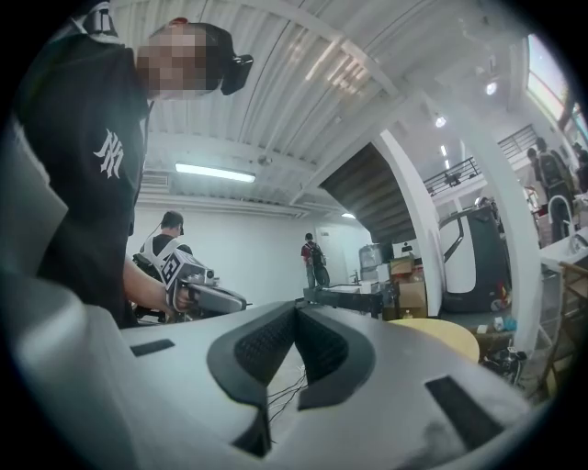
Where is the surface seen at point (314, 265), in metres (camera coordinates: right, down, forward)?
(0.473, 0.741, 3.027)

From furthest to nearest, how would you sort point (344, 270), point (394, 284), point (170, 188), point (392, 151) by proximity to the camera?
point (344, 270), point (170, 188), point (392, 151), point (394, 284)

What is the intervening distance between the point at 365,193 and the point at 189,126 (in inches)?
121.09

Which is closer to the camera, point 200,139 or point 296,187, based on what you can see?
point 200,139

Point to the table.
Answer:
(442, 336)

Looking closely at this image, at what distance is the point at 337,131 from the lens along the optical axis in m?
1.71

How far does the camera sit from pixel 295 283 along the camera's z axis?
131.47 inches

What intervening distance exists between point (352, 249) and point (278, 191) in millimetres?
3225

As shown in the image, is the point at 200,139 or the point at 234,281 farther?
the point at 234,281

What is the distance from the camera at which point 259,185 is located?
2.84 meters

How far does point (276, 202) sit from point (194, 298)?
350.6 centimetres

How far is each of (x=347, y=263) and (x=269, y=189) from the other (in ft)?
10.92

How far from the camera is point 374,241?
3.42 meters

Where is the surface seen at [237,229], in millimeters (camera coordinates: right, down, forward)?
(-1279, -57, 3070)

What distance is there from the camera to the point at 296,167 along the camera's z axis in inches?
85.75

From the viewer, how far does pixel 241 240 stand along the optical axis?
3035 mm

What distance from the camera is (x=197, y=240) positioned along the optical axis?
2.60m

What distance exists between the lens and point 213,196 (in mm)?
2868
